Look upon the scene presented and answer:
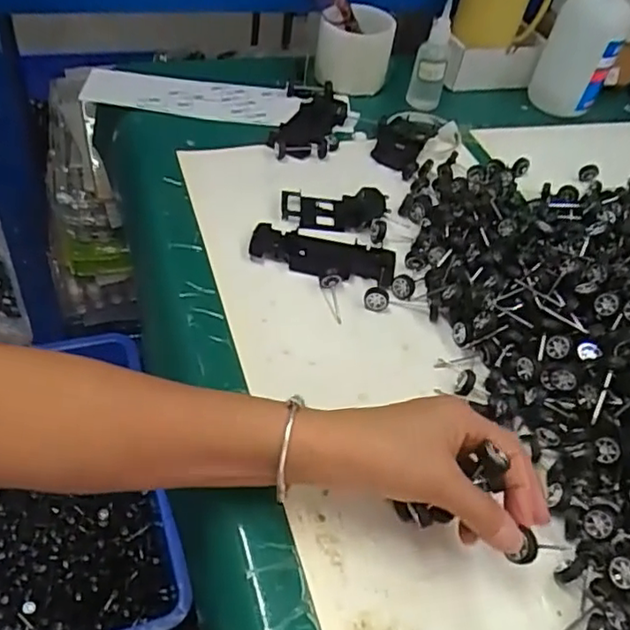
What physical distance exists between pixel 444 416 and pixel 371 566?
9.9 centimetres

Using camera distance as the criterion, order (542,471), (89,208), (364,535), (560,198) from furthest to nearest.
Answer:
1. (89,208)
2. (560,198)
3. (542,471)
4. (364,535)

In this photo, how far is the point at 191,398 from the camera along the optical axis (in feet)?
1.156

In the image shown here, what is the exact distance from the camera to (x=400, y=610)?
13.81 inches

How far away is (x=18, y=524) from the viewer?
3.275 ft

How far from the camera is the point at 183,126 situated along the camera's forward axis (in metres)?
0.686

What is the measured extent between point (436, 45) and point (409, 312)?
349 mm

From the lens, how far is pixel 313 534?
0.372 metres

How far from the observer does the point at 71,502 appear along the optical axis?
0.978 m

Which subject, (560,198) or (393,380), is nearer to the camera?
(393,380)

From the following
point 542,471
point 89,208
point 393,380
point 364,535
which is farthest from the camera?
point 89,208

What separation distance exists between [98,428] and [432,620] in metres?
0.214

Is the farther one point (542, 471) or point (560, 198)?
point (560, 198)

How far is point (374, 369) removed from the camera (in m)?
0.477

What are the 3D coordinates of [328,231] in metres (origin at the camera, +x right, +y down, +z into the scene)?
(0.012, -0.076, 0.571)

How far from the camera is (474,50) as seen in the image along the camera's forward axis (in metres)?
0.762

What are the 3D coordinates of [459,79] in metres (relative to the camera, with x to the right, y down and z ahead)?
(0.175, -0.286, 0.776)

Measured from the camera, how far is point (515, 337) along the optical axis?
0.471 m

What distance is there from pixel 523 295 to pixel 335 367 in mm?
155

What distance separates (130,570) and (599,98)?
37.81 inches

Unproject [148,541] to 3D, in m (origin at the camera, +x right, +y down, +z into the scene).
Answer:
(-0.279, 0.379, 1.027)

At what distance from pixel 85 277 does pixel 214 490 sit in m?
0.712

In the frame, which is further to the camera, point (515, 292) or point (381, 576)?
point (515, 292)
